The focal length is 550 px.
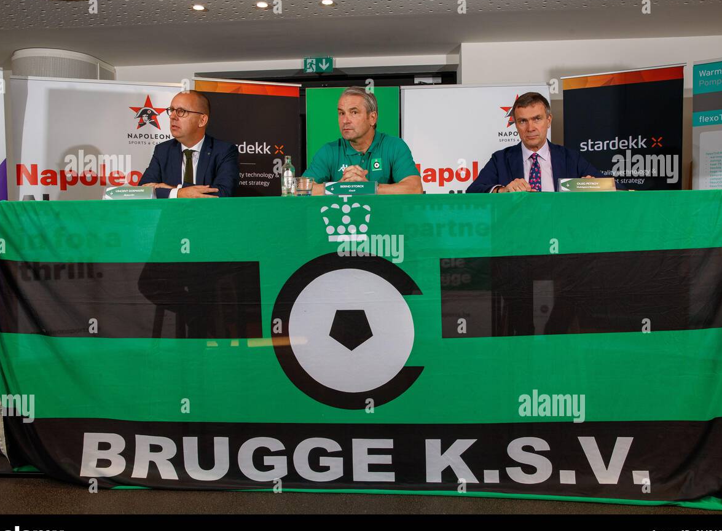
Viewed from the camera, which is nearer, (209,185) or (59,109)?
(209,185)

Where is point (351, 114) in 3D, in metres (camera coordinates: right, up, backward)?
(-0.04, 0.75, -2.74)

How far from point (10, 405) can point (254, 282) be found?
1.02 metres

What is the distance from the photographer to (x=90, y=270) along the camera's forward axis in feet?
6.56

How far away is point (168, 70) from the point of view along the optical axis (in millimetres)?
6085

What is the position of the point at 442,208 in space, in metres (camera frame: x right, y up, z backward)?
(0.28, 0.20, -1.89)

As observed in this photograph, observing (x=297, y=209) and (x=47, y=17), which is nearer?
(x=297, y=209)

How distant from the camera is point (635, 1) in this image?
430 cm

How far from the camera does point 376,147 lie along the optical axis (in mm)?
2927

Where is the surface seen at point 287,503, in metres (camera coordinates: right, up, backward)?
(-0.24, -0.79, -1.82)

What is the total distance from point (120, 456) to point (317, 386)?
2.49 ft

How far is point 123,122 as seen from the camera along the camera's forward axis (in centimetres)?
437

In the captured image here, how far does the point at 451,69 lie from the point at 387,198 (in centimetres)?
443

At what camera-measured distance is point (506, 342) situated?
6.12 feet

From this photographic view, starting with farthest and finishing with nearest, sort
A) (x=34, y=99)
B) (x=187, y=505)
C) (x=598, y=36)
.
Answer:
(x=598, y=36) > (x=34, y=99) > (x=187, y=505)

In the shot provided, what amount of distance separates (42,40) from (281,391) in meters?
4.99

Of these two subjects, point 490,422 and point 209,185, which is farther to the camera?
point 209,185

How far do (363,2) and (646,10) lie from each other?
2274mm

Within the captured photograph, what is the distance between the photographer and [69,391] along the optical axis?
2.00m

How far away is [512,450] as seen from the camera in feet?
6.06

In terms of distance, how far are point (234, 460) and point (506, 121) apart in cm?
367

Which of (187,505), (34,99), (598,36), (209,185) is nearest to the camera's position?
(187,505)

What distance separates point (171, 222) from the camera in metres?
1.96
